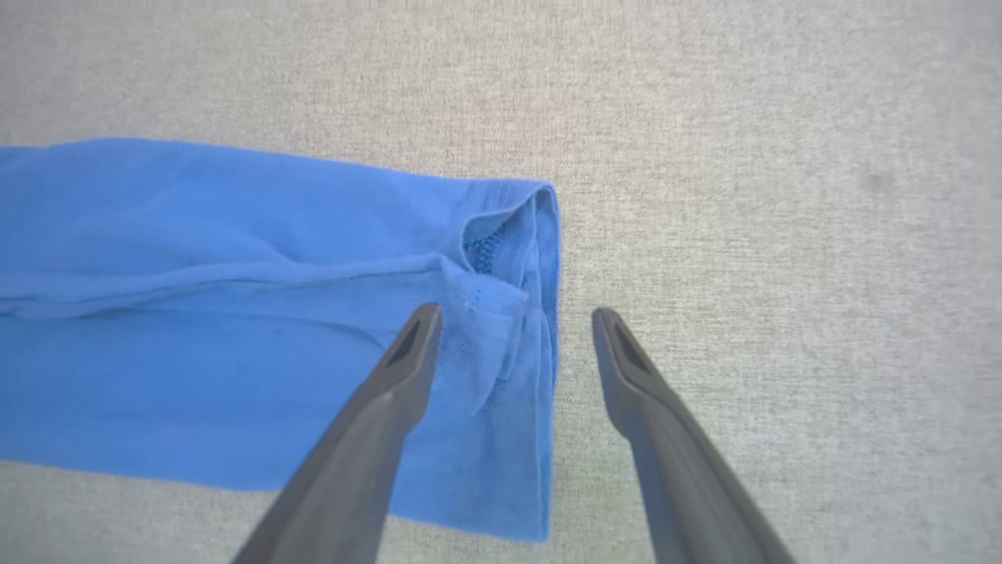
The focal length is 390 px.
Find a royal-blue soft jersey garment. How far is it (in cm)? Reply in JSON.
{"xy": [221, 271], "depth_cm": 13.6}
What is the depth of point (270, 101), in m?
0.167
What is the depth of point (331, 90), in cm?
16.5
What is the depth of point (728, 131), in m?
0.144
